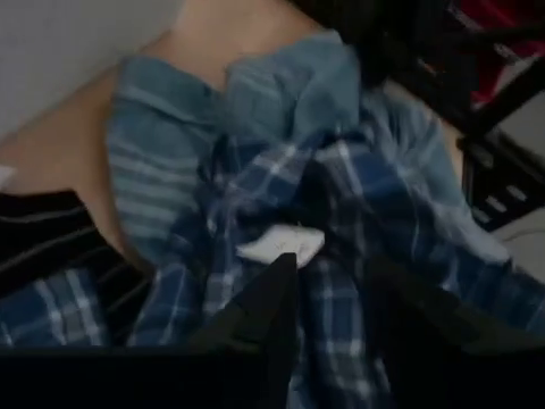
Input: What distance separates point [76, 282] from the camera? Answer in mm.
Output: 241 mm.
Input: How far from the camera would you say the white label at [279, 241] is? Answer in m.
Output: 0.217 m.
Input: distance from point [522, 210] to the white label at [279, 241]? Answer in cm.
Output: 69.3 cm.
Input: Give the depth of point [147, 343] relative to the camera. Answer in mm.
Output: 208 mm.
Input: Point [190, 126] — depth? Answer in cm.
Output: 34.1 cm.
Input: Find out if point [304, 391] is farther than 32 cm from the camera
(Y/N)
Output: N.
